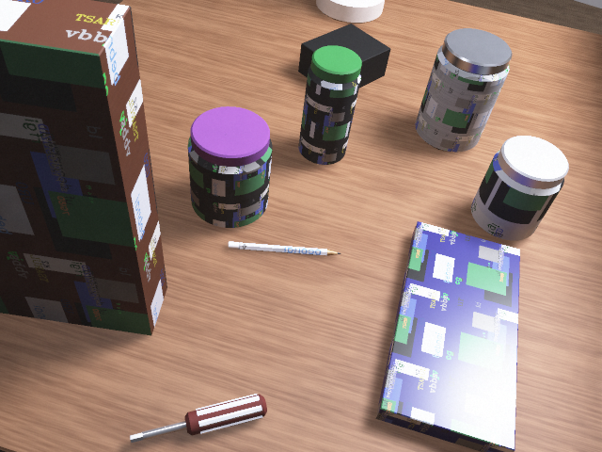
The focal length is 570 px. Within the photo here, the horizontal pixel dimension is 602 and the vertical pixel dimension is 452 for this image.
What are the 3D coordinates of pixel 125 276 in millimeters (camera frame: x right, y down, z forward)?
(-143, 41, 466)

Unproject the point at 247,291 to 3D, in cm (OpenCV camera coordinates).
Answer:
(-5.4, 6.6, 57.8)

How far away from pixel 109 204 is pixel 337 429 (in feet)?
0.882

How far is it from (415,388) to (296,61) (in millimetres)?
539

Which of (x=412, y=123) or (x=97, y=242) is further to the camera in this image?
(x=412, y=123)

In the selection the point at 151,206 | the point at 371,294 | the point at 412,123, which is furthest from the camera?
the point at 412,123

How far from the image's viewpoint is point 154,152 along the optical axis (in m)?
0.698

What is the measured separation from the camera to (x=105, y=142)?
0.358 metres

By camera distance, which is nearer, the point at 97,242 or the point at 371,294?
the point at 97,242

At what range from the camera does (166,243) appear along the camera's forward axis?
0.608 m

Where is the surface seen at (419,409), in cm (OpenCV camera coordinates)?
(10.1, 15.7, 48.9)

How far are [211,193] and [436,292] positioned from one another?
0.250 meters

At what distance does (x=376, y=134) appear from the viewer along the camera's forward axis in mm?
764

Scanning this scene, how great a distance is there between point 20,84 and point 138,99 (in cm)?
7.8

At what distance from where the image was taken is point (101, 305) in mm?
504

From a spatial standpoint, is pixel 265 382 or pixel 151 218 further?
pixel 265 382

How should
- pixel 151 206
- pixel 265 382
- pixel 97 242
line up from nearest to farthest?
pixel 97 242 < pixel 151 206 < pixel 265 382

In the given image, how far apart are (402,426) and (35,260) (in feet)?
1.113

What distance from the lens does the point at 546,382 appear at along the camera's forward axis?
0.544 metres

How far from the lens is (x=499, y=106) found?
83.4 centimetres

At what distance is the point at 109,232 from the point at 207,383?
6.71 inches

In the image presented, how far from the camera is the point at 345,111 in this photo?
65.0 cm

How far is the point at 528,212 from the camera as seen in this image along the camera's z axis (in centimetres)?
61.7
